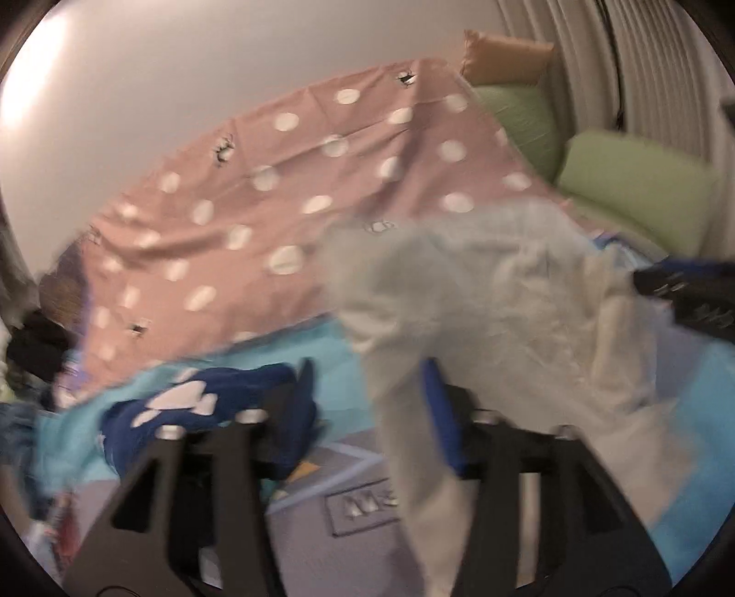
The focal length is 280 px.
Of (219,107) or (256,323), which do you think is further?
(219,107)

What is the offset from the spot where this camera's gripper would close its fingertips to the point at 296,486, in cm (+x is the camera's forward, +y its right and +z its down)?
(5.6, -5.9, 12.5)

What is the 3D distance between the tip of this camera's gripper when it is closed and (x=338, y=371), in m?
0.246

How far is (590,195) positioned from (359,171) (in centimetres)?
69.6

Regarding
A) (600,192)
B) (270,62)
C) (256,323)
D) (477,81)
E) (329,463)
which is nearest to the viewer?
(329,463)

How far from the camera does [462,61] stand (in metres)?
0.720

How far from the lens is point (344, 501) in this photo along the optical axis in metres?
0.165

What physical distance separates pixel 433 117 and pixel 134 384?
3.161 ft

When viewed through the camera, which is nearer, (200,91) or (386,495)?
(386,495)

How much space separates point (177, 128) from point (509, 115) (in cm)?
110.7

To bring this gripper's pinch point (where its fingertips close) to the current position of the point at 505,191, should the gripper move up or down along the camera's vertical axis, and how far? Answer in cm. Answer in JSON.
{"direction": "up", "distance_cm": 28.4}

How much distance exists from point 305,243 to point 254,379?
365 millimetres

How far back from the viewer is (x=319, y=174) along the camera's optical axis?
0.673m

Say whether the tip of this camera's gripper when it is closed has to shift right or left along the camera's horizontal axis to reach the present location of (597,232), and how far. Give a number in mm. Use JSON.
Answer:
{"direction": "right", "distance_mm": 451}

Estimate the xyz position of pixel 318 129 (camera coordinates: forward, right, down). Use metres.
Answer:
(0.686, -0.140, -0.449)

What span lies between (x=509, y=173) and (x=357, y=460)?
0.751 m

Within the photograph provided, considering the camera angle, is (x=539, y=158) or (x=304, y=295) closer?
(x=304, y=295)

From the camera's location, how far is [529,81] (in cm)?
72.0

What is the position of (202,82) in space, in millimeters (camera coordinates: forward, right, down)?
(627, -555, -699)

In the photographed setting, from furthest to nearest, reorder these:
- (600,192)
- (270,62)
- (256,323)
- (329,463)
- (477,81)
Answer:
(477,81)
(270,62)
(600,192)
(256,323)
(329,463)

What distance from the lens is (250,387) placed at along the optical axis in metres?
0.227

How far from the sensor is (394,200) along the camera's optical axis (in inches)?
24.43

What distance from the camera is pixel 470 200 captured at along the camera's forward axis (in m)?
0.607

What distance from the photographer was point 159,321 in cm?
49.6

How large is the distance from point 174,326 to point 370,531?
52.2 cm

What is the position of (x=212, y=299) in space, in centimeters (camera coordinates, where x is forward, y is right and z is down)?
(49.4, -30.3, 1.5)

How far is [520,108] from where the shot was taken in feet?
2.365
